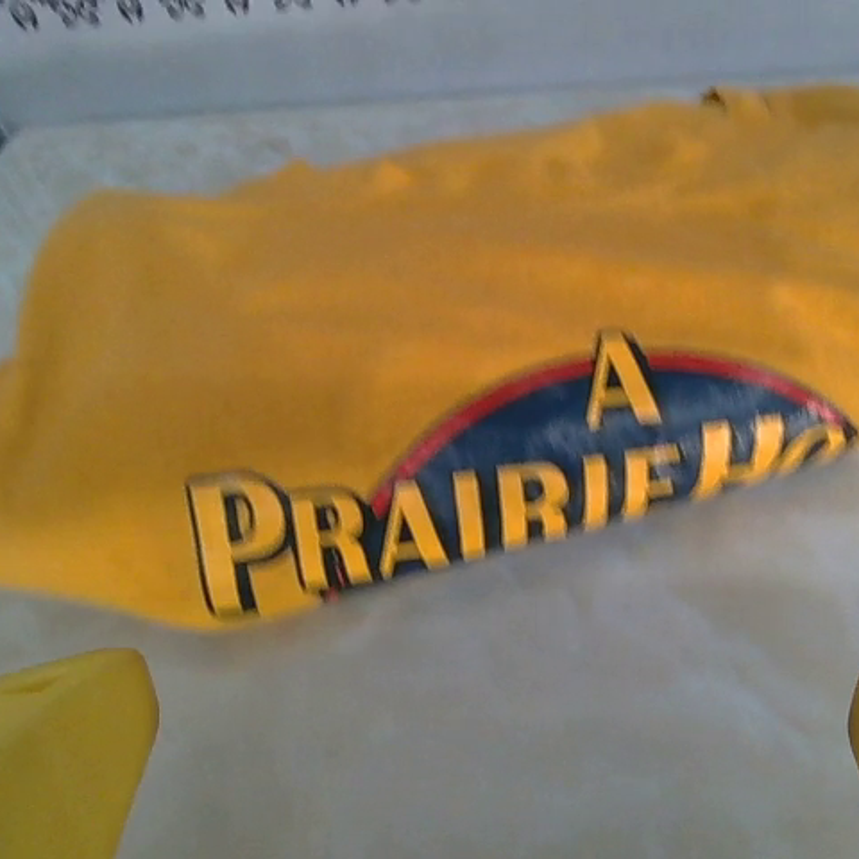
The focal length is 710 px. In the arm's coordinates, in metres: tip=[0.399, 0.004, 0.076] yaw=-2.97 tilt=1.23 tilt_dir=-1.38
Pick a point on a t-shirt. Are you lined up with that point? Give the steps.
T-shirt: pixel (471, 305)
Going straight down, the gripper lands at: (510, 831)
Offset right in the picture ≈ -0.008 m
Offset up in the picture ≈ 0.106 m
Picture right, in the arm's axes = (cos(yaw), sin(yaw)) = (cos(-2.97), sin(-2.97)) = (-0.985, -0.171)
Picture up, in the arm's axes = (-sin(yaw), cos(yaw)) = (0.171, -0.985)
Move = offset right × picture right + offset up × picture up = -0.008 × (-0.985, -0.171) + 0.106 × (0.171, -0.985) = (0.026, -0.103) m
Target = tip + move = (0.399, 0.004) + (0.026, -0.103) = (0.425, -0.099) m
Length of the move = √(0.026² + (-0.103)²) = 0.106 m
Lined up (within 0.02 m)? 0.106 ≥ 0.02, so no
